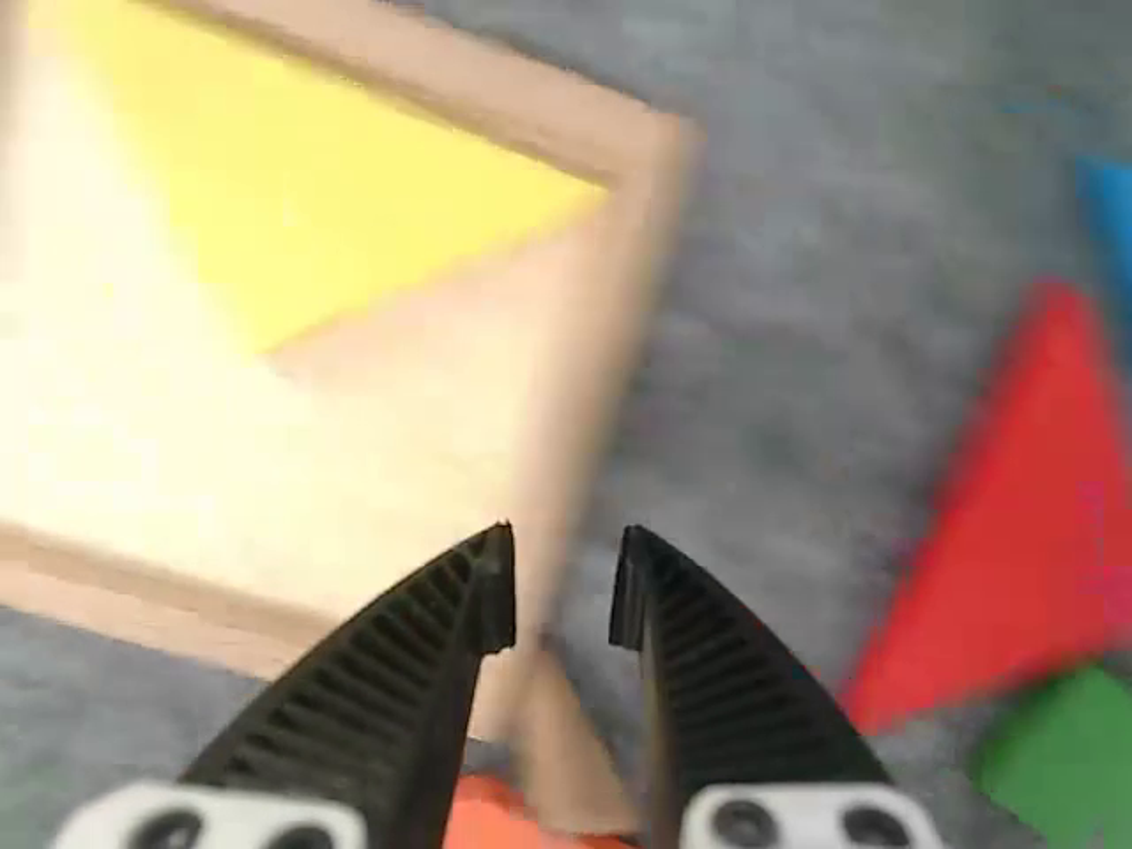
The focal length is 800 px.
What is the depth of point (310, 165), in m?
0.135
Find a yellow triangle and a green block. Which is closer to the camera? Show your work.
Yellow triangle: pixel (321, 198), depth ≈ 13.6 cm
Green block: pixel (1055, 764), depth ≈ 16.4 cm
Comparison: 13.6 < 16.4
Closer: yellow triangle
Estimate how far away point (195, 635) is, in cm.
15.8
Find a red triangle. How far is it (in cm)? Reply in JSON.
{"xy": [1016, 591], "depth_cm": 15.6}
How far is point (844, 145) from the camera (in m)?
0.146
